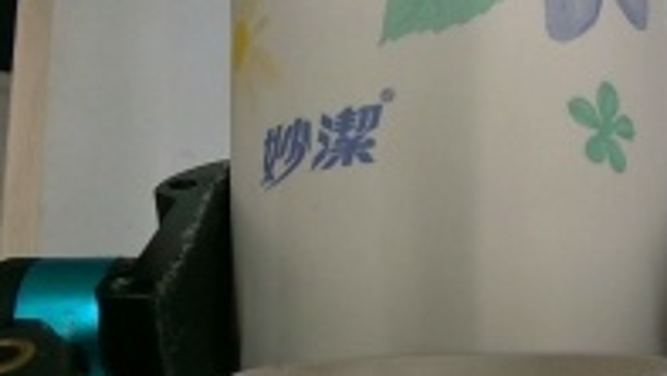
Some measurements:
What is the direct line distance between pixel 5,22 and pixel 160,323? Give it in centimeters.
It comes to 44.6 cm.
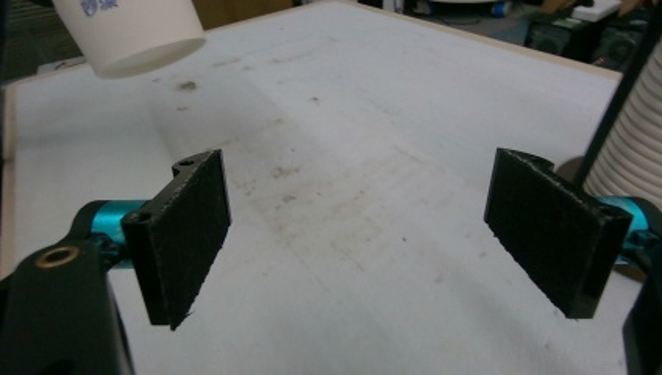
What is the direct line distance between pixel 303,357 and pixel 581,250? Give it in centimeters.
It comes to 12.6 cm.
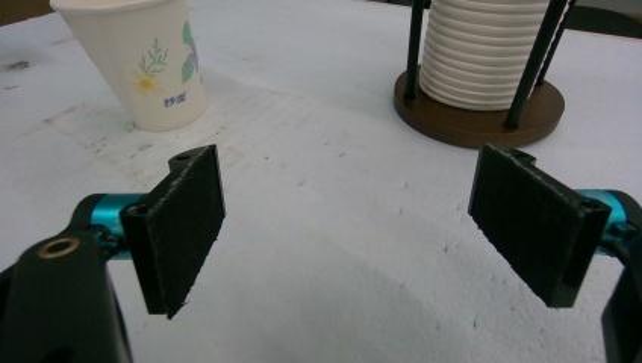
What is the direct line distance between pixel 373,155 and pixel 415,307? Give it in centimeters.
It comes to 9.4 cm.
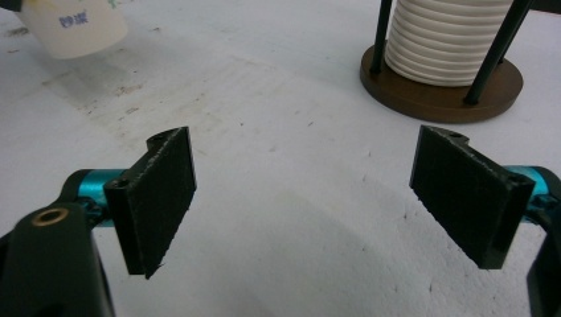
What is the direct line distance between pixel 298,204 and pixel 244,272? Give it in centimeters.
It comes to 4.2 cm.
